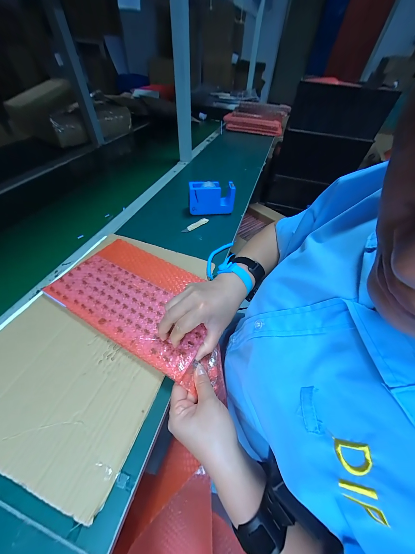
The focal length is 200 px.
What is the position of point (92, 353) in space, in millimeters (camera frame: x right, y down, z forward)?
(-183, 121, 320)

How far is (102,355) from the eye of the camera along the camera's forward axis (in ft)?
1.043

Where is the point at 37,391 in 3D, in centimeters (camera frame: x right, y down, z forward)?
(-23.9, 16.1, 28.2)

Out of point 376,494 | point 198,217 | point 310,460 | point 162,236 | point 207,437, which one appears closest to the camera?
point 376,494

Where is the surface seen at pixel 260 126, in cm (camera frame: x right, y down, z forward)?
(30.4, -86.1, 115.1)

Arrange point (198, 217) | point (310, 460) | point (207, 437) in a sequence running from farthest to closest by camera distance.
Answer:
point (198, 217) > point (207, 437) > point (310, 460)

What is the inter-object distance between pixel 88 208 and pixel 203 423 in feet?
3.006

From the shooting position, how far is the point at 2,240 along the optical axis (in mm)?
615

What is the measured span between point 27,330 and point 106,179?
0.796 metres

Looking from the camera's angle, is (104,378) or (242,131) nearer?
(104,378)

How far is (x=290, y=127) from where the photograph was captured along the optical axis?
1337mm

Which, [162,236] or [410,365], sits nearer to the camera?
[410,365]

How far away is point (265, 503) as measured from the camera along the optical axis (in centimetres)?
21.3

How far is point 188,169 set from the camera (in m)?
0.847

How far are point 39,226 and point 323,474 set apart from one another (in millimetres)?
907

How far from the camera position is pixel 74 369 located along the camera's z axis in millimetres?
302

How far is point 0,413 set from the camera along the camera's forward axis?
0.264m

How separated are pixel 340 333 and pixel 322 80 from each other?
68.50 inches

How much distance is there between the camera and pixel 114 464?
9.40 inches

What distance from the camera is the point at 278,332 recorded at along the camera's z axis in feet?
0.762

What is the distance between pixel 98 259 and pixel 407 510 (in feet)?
1.657

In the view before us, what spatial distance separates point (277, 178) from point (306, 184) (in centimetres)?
21.9

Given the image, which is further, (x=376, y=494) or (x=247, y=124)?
(x=247, y=124)
